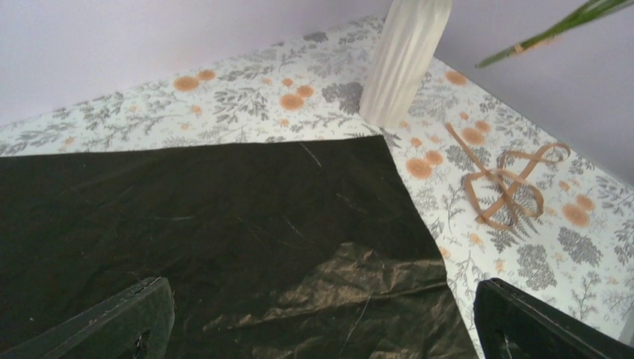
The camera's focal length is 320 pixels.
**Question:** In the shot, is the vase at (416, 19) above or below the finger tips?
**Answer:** Above.

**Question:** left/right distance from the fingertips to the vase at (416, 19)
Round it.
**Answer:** 12 cm to the right.

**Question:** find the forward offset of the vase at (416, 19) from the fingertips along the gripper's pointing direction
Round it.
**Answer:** 38 cm.

